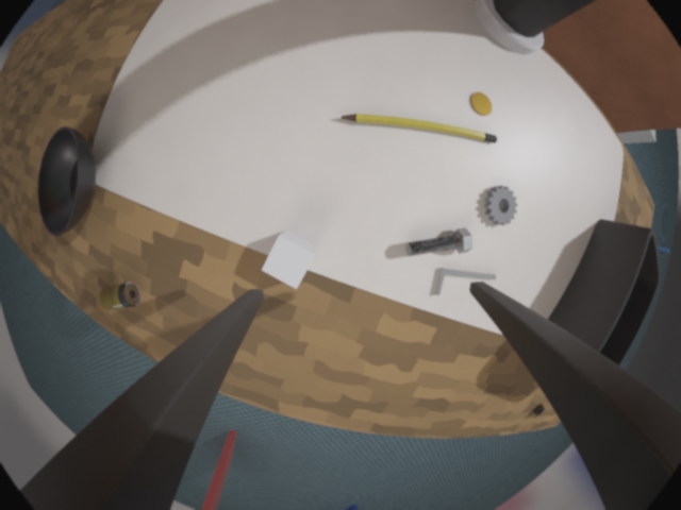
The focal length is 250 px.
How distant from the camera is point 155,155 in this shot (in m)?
0.172

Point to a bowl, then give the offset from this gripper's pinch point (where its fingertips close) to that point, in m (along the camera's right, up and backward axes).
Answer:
(82,181), offset (-0.256, 0.087, -0.020)

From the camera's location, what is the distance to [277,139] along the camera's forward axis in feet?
0.580

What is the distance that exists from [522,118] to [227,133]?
0.280 meters

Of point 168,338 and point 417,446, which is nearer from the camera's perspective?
point 168,338

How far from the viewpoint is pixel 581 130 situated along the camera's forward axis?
0.574 feet

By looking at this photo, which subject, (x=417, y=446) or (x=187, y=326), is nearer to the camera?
(x=187, y=326)

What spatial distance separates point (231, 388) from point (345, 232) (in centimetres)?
21.0

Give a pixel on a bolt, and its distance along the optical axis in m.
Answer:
[442,243], 0.186 m

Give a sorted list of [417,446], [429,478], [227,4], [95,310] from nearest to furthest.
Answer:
1. [227,4]
2. [95,310]
3. [417,446]
4. [429,478]

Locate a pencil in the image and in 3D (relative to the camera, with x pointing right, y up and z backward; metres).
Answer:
[419, 124], at (0.063, 0.103, -0.171)

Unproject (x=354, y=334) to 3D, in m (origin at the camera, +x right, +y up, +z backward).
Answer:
(0.013, -0.072, -0.216)

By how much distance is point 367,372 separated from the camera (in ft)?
0.744

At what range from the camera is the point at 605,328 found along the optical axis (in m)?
0.141

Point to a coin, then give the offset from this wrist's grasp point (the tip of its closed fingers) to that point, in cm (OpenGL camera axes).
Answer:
[481,103], offset (11.5, 15.6, -5.7)

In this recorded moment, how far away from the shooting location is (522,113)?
174 millimetres

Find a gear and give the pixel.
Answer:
(507, 205)

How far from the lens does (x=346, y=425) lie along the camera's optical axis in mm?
245

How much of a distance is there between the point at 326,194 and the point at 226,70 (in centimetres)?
14.9

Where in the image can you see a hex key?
(460, 274)

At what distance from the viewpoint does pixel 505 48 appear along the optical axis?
156 mm

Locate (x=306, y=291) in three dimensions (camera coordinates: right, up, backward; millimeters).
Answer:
(-28, -31, -206)

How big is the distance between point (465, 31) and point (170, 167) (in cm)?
31.5
